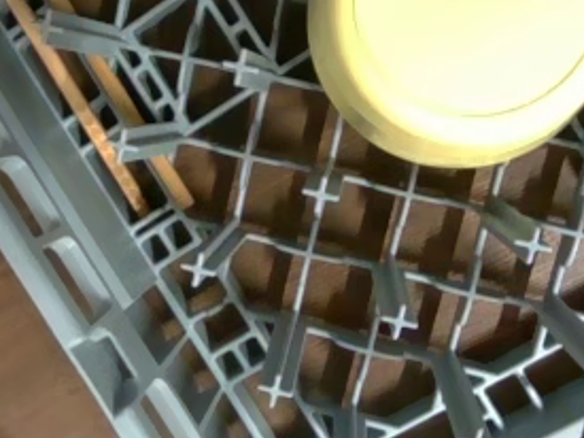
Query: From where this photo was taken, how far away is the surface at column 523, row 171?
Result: About 13.0 inches
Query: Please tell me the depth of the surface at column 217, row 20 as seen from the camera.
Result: About 12.4 inches
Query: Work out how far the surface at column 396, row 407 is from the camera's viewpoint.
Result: About 14.1 inches
